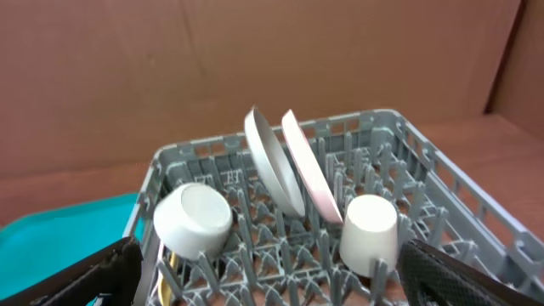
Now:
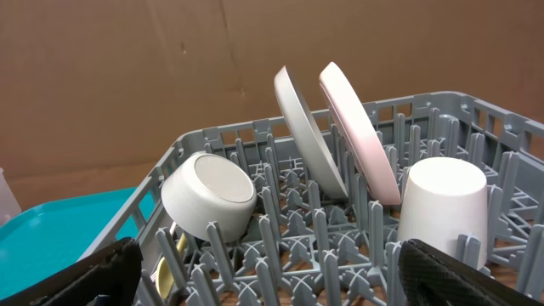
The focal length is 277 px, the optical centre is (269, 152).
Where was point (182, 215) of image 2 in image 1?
[174, 242]
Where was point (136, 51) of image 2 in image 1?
[100, 62]
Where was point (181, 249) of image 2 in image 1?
[174, 264]
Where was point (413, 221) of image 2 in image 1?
[349, 245]
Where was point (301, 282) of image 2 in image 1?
[271, 289]
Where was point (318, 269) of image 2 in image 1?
[283, 274]
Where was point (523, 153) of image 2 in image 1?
[432, 174]
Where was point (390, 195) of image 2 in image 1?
[335, 220]
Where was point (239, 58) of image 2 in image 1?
[206, 70]
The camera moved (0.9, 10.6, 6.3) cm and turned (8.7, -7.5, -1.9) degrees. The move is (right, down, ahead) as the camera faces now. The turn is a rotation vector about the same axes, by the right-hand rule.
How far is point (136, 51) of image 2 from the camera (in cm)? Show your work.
Same point in image 1: (100, 62)
Lens distortion: small
Corrected for the turn = (100, 62) rotated by (-8.7, 7.5, 1.9) degrees = (153, 107)
Disparity in y = 107 - 51 = 56 px
Pixels from centre = 107 - 152 = -45 px
Depth = (focal length · move down - pixels from centre · move ahead) / disparity = (277 · 10.6 - (-45) · 6.3) / 56 = (2936.2 - (-283.5)) / 56 = 3219.7 / 56 = 57.5 cm
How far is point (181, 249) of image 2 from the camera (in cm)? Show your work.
Same point in image 1: (174, 264)
Lens distortion: small
Corrected for the turn = (174, 264) rotated by (-8.7, 7.5, 1.9) degrees = (203, 308)
Disparity in y = 308 - 249 = 59 px
Pixels from centre = 308 - 152 = 156 px
Depth = (focal length · move down - pixels from centre · move ahead) / disparity = (277 · 10.6 - 156 · 6.3) / 59 = (2936.2 - 982.8) / 59 = 1953.4 / 59 = 33.1 cm
